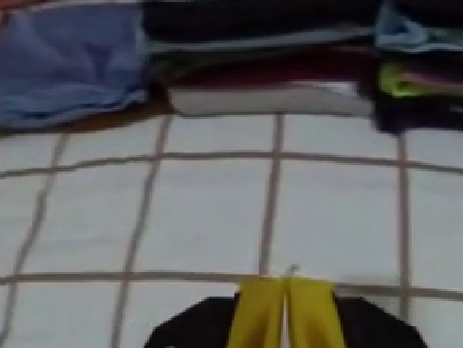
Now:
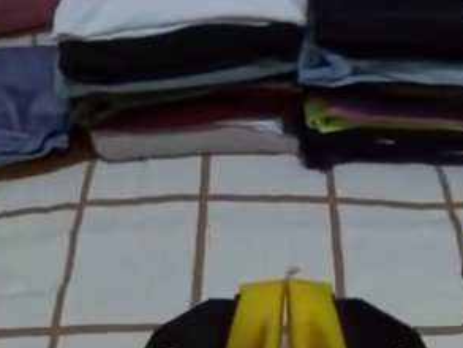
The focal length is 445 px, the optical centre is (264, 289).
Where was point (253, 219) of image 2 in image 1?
[324, 178]
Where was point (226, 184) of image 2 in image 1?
[300, 143]
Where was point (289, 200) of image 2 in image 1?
[361, 161]
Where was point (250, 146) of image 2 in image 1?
[324, 107]
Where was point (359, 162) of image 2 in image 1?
[431, 128]
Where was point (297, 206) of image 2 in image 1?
[368, 168]
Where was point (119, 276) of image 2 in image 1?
[192, 226]
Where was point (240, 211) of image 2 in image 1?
[312, 170]
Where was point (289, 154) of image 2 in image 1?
[363, 116]
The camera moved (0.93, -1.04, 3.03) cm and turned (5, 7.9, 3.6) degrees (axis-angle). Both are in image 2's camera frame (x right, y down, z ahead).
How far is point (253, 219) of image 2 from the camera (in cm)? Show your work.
In image 1: (324, 178)
Lens distortion: small
Corrected for the turn = (324, 178) rotated by (-5, -7.9, -3.6) degrees = (256, 218)
Disparity in x = 256 − 253 = 3 px, too small to triangulate
Depth by eye ≈ 91.0 cm
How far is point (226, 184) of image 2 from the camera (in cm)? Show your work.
In image 1: (300, 143)
Lens distortion: small
Corrected for the turn = (300, 143) rotated by (-5, -7.9, -3.6) degrees = (231, 185)
Disparity in x = 231 − 226 = 5 px, too small to triangulate
Depth by eye ≈ 94.2 cm
